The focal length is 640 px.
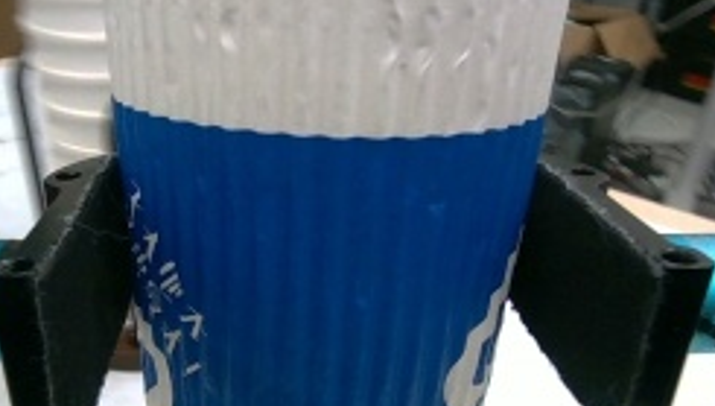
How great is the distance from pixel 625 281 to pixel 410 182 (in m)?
0.028

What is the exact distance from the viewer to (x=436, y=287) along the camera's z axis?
7.8cm

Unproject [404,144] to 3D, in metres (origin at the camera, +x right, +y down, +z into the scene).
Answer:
(0.005, -0.006, 0.070)

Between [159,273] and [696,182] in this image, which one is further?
[696,182]

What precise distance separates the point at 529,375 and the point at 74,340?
249 millimetres

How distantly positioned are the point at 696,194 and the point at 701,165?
0.080 m

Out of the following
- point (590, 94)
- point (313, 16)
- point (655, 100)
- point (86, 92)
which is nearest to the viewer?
point (313, 16)

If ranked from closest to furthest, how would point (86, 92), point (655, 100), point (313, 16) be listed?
point (313, 16), point (86, 92), point (655, 100)

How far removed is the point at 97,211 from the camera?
8.2 centimetres

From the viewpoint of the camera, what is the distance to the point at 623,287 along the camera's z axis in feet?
0.258

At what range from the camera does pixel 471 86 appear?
2.83 inches

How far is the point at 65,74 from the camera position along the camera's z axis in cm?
21.8

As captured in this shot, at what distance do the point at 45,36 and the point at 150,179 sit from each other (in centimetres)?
17.2

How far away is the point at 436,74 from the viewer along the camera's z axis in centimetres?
6.9

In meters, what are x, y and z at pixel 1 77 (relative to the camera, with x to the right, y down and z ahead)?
(-0.351, -0.125, 0.588)

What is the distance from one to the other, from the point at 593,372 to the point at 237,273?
0.155 feet

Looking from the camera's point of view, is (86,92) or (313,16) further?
(86,92)

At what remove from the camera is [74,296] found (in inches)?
2.82

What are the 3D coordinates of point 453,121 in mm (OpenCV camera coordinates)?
(10, -9, 72)

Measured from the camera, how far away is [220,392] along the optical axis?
0.079 m

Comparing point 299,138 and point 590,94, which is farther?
point 590,94

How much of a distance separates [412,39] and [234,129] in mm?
21

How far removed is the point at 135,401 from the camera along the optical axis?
24.8cm
